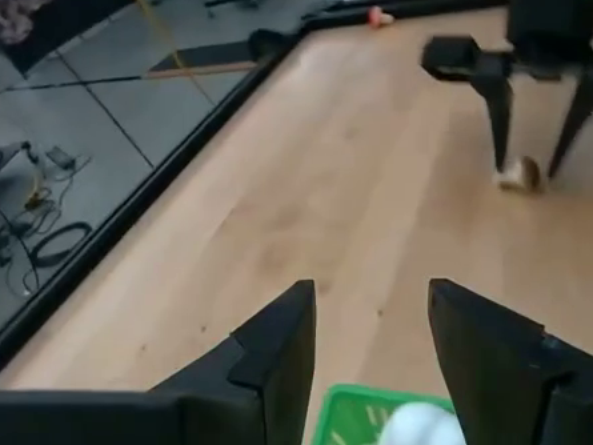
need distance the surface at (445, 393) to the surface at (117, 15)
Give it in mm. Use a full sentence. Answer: Going straight from the surface at (445, 393) to the surface at (117, 15) covers 6577 millimeters.
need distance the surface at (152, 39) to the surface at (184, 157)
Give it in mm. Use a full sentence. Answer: Going straight from the surface at (152, 39) to the surface at (184, 157) covers 4725 millimeters.
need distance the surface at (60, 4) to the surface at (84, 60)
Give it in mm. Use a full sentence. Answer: Going straight from the surface at (60, 4) to the surface at (84, 60) covers 820 millimeters.
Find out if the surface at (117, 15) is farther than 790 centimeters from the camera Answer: No.
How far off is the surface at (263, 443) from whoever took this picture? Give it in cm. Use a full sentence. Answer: The surface at (263, 443) has a depth from the camera of 6.2 centimeters.
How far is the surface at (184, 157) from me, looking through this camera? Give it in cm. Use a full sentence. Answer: Measured from the camera, the surface at (184, 157) is 54.7 centimeters away.
